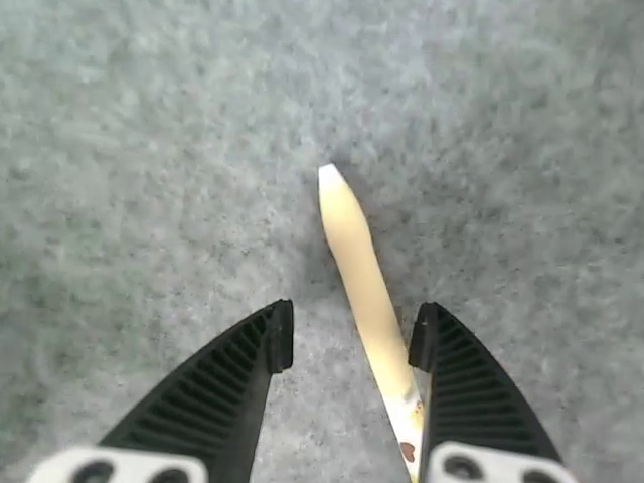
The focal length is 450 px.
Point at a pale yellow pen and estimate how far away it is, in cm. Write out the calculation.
Pixel: (356, 257)
Endpoints: (357, 328), (395, 316)
Size in the image = sqrt((395 - 357)^2 + (328 - 316)^2) = 40 px
Actual size ≈ 1.2 cm
Distance from the camera = focal length * actual size / size in the image = 450 * 1.2 / 40 = 13.5 cm
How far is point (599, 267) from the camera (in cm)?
13.1
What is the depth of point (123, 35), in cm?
11.0
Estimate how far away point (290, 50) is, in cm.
11.2
